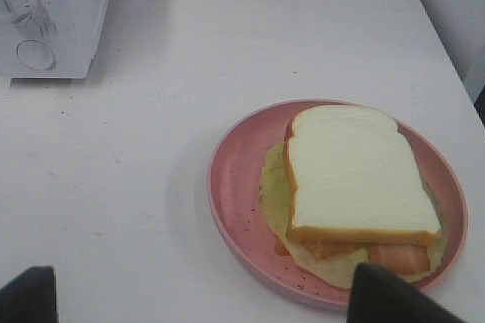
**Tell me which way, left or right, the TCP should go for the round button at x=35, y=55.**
The round button at x=35, y=55? left.

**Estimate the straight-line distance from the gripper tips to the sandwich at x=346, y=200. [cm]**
roughly 27.7 centimeters

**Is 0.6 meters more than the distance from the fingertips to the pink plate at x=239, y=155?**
Yes

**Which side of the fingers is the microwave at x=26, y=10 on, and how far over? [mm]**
Around 147 millimeters left.

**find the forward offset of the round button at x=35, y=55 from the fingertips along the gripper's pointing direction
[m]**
Roughly 0.407 meters.

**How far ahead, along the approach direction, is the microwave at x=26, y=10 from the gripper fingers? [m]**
About 0.363 meters.

